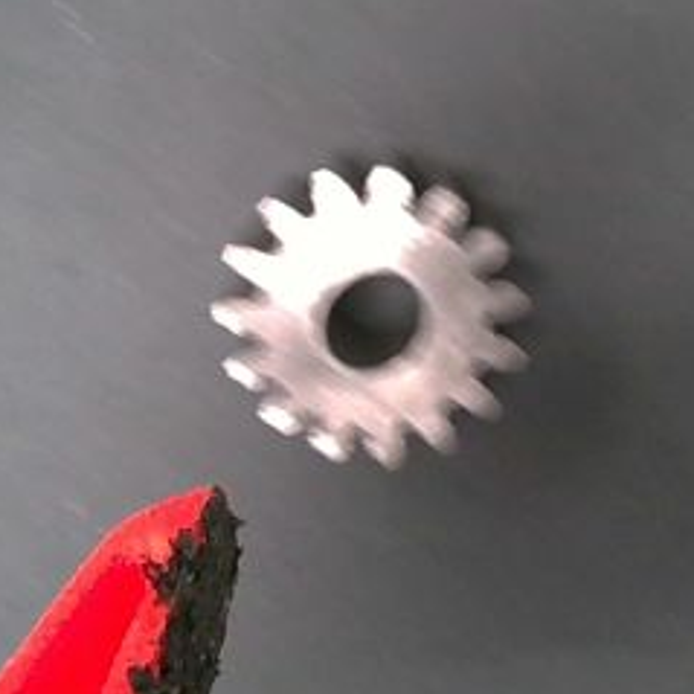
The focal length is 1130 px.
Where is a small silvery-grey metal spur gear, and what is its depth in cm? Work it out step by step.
Location: (393, 242)
Edge pixels: (305, 438), (438, 186)
Size in pixels = √((438 - 305)² + (438 - 186)²) = 285 px
Physical size ≈ 4.1 cm
Depth = focal length · physical size / size in pixels = 1130 · 4.1 / 285 = 16.3 cm
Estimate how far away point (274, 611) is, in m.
0.19
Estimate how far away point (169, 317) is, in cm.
17.6
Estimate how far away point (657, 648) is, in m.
0.19
